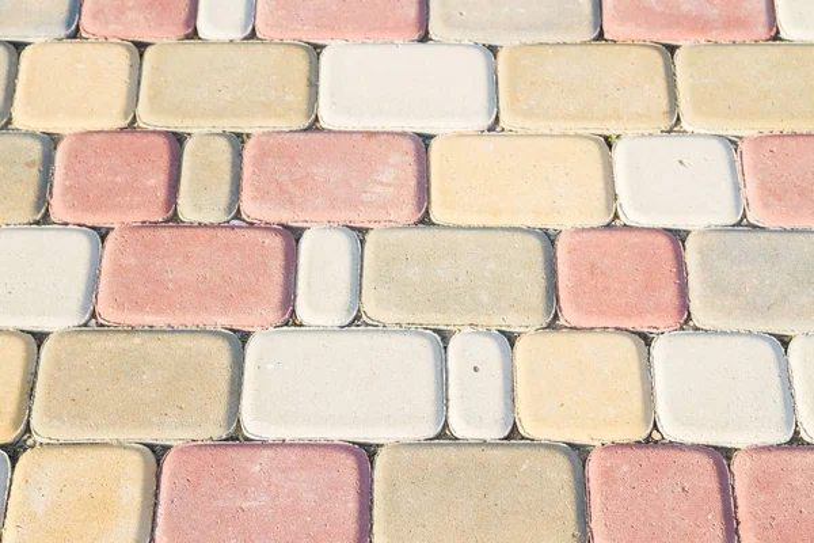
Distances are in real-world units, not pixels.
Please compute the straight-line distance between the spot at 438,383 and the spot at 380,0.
37.3 centimeters
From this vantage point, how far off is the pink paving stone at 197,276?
105.4 centimeters
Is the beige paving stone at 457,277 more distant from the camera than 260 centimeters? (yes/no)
No
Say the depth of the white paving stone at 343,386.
102.9 centimeters
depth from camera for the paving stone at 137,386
102.8 centimeters
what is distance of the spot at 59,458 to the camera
101.3 centimeters
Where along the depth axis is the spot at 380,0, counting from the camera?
113.5 centimeters
